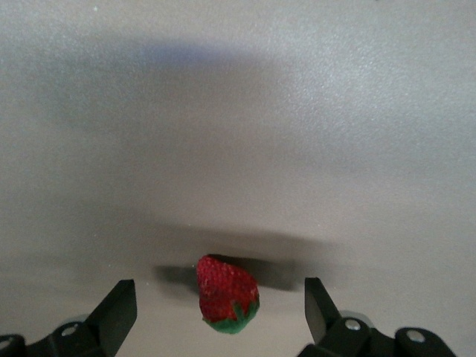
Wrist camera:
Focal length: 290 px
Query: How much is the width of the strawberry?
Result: 2.8 cm
